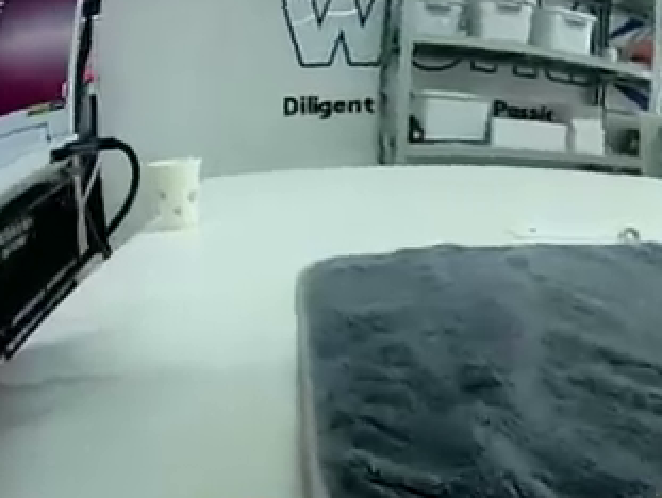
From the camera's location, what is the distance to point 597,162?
226.6cm

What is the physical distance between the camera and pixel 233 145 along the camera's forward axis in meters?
2.57

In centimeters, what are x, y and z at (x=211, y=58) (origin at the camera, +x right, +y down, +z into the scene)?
(-74.6, -109.3, 239.8)

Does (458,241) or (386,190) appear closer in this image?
(458,241)

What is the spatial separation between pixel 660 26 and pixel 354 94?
189.0 centimetres

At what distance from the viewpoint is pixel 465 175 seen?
2.901ft

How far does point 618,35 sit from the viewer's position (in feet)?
8.26

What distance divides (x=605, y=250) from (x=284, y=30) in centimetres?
250.3

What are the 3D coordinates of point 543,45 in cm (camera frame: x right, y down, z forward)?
(103.5, -112.4, 202.8)

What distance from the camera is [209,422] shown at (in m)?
0.20

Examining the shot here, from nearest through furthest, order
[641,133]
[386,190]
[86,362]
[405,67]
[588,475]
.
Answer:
[588,475] < [86,362] < [386,190] < [641,133] < [405,67]

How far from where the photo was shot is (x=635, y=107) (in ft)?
8.65

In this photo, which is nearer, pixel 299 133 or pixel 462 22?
pixel 462 22

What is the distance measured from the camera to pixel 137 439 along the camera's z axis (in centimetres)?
18.8

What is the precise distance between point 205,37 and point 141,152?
0.72 m

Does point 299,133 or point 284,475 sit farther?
point 299,133

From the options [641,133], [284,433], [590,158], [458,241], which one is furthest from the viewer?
[590,158]

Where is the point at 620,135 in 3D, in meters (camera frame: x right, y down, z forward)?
(1.868, -0.842, 2.509)

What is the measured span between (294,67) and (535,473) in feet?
8.74

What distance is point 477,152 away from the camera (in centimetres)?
222.9

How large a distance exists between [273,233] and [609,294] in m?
0.35

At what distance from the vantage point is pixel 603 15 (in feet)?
8.12

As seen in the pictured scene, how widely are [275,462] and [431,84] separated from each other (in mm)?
2734
